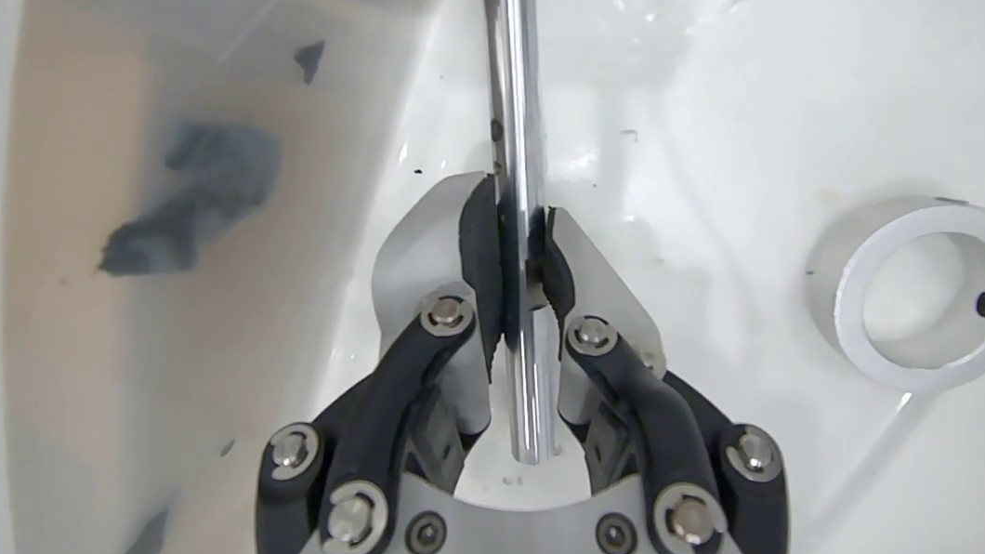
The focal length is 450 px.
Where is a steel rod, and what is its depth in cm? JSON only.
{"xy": [508, 77], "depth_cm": 11.4}
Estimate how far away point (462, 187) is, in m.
0.12
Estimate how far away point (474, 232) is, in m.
0.11
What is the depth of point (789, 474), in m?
0.13
